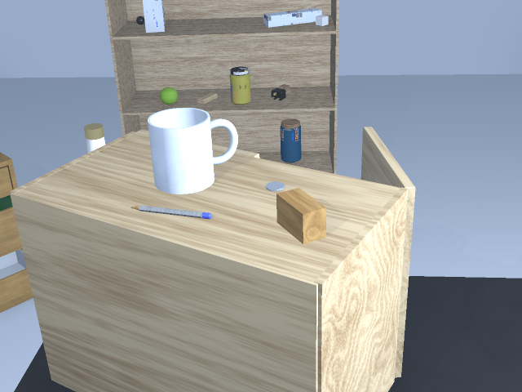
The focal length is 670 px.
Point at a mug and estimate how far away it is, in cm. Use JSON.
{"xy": [185, 149], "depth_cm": 80.8}
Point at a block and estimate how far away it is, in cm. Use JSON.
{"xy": [301, 216], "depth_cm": 70.3}
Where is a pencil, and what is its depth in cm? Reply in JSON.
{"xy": [172, 211], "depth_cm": 78.1}
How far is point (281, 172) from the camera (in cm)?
88.1
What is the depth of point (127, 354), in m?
0.859
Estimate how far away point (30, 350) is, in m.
2.451
